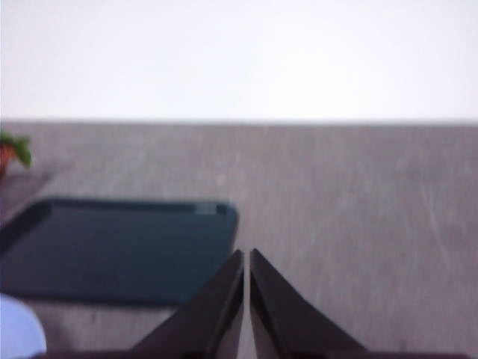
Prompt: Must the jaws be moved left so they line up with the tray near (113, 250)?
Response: yes

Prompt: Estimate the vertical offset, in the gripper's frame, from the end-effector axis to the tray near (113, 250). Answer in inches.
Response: down 5.1 inches

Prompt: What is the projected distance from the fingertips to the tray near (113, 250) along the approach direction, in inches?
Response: around 7.9 inches

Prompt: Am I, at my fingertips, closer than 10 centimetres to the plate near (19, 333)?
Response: no

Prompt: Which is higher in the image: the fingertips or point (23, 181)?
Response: point (23, 181)

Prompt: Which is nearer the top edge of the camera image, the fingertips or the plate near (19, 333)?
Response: the fingertips

